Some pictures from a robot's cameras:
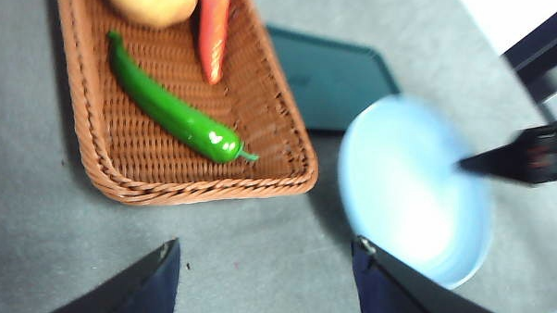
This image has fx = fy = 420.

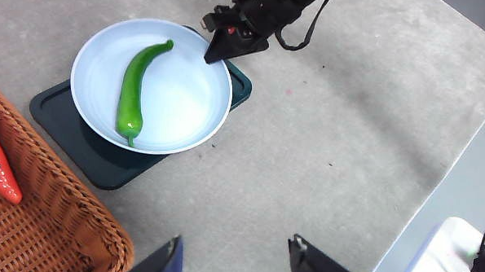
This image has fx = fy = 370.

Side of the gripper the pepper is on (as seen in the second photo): left
